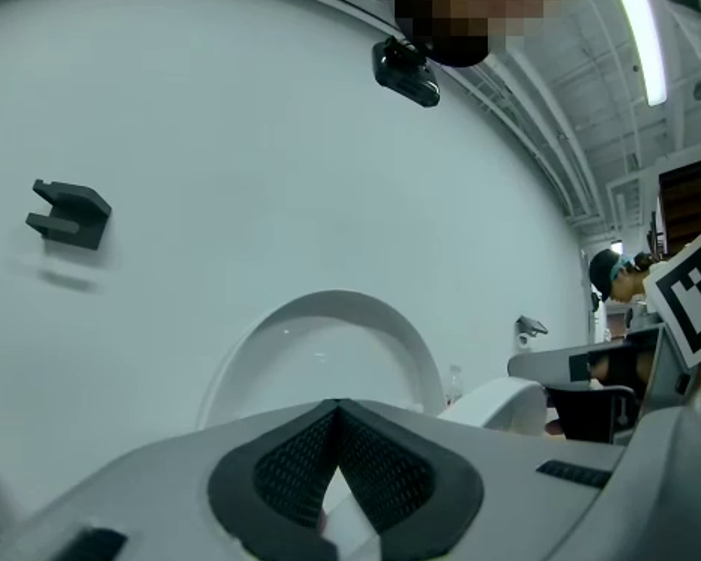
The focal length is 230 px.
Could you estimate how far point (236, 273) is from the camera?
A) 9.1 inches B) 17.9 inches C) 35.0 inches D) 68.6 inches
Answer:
B)
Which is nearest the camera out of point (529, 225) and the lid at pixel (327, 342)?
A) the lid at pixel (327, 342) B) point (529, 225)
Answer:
A)
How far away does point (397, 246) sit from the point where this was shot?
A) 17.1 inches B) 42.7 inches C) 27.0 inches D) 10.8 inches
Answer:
C)
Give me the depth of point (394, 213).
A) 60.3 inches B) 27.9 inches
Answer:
B)
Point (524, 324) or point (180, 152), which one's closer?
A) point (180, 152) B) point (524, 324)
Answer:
A)
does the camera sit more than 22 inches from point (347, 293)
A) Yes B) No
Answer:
B)
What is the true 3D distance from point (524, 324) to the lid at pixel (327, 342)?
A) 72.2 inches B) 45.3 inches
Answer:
B)
